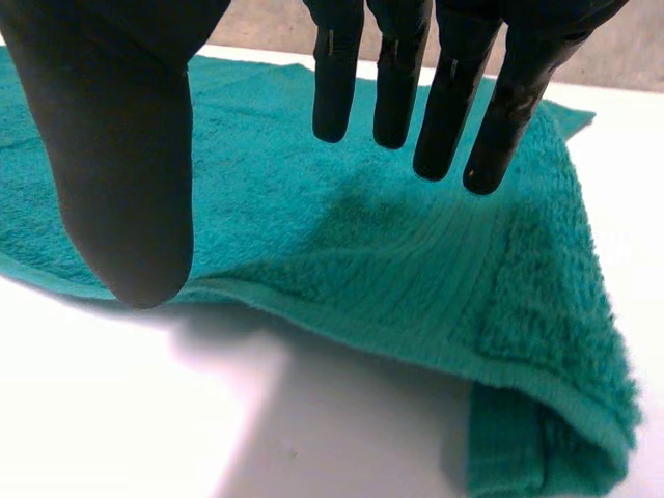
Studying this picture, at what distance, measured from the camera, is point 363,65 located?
63.0 cm

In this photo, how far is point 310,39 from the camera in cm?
67.0

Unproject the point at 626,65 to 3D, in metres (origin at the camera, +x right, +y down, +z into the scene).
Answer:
(0.405, -0.245, 0.551)

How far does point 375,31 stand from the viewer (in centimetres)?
63.1

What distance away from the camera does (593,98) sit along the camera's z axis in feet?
1.737

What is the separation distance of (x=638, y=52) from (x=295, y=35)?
1.625 feet

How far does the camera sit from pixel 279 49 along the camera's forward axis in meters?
0.692

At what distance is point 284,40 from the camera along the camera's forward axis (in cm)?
68.3

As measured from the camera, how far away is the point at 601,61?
55.7cm

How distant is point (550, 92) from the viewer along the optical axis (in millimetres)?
547

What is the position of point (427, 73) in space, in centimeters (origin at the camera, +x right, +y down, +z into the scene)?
(14.8, -25.7, 60.6)

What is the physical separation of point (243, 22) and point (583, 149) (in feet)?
1.868

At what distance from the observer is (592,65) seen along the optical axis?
56.2 cm

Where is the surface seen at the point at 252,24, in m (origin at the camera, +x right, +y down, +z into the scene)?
(-0.128, -0.375, 0.687)
